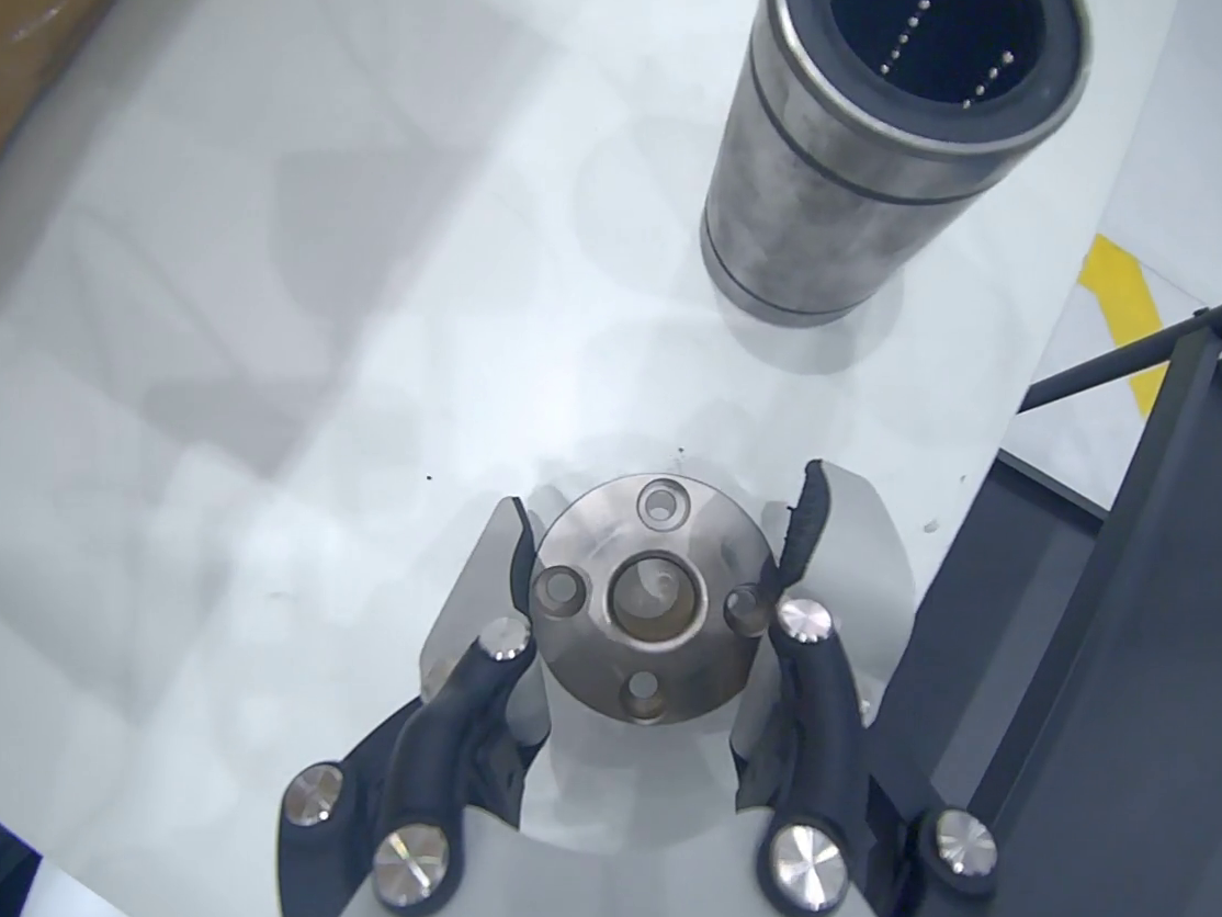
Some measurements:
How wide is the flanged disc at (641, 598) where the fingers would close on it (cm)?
Around 4.8 cm across.
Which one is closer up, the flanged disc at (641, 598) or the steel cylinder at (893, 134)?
The nearer one is the steel cylinder.
